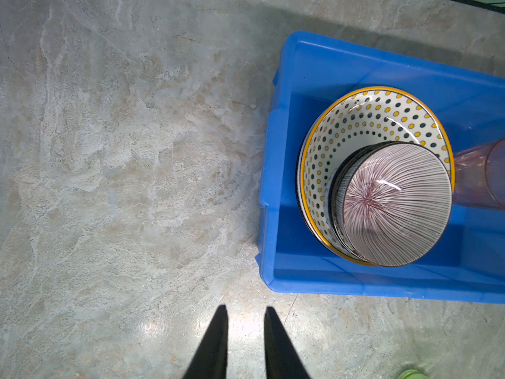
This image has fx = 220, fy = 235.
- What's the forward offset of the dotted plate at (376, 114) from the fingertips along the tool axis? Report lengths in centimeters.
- Around 23.3 centimeters
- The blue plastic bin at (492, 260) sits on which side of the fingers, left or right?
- Right
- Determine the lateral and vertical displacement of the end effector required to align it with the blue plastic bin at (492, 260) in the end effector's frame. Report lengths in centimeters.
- 35.6 centimeters right, 13.2 centimeters down
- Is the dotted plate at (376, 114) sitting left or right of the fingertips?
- Right
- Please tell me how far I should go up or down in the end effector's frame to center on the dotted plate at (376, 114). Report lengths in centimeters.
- 4.5 centimeters up
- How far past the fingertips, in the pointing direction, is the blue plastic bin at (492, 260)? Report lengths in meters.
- Around 0.170 meters
